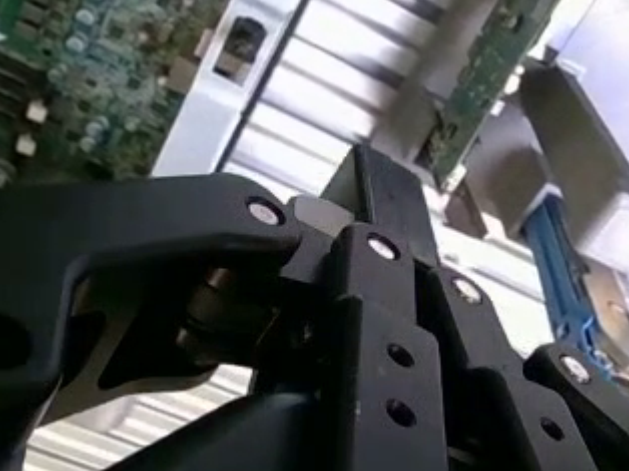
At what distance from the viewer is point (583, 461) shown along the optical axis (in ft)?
0.291

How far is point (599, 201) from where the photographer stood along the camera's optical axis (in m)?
0.287

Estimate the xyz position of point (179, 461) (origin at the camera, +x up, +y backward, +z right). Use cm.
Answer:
(-2.1, -7.3, -1.2)

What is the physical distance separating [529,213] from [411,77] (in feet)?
0.303

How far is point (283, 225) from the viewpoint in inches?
4.43

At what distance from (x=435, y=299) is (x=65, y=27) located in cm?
30.9

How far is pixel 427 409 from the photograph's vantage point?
0.084 metres

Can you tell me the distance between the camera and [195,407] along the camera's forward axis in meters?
0.536

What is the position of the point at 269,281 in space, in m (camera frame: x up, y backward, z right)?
(-0.006, -0.108, -0.006)

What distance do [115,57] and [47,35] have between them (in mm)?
33

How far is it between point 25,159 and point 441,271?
0.331 metres

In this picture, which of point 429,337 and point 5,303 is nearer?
point 5,303

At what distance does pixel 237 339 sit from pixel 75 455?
1.653ft

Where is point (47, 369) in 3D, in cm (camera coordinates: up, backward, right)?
(-1.2, -7.1, -2.4)

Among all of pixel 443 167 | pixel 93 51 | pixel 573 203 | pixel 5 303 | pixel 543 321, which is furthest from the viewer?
pixel 543 321

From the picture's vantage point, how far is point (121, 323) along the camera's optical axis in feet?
0.323

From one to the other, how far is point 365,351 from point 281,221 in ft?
0.102

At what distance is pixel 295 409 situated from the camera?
0.086 meters

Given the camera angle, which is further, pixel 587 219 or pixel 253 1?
pixel 587 219

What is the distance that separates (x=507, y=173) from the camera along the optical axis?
42.6cm

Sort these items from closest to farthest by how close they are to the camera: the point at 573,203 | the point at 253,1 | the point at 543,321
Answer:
1. the point at 253,1
2. the point at 573,203
3. the point at 543,321

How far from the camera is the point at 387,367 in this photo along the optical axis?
0.088 metres

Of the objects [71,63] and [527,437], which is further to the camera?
[71,63]
